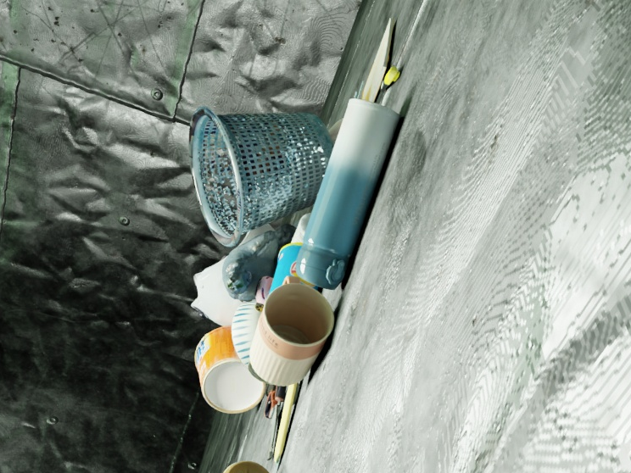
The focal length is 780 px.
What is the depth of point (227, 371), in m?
1.44
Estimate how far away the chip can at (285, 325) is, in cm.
111.0
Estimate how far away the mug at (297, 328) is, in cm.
92.6
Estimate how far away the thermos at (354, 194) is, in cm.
91.5
